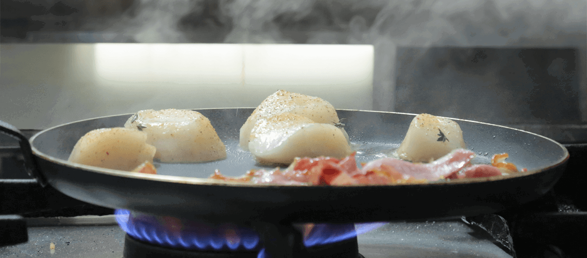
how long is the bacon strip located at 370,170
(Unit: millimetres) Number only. 132
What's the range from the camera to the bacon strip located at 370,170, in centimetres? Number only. 28.3
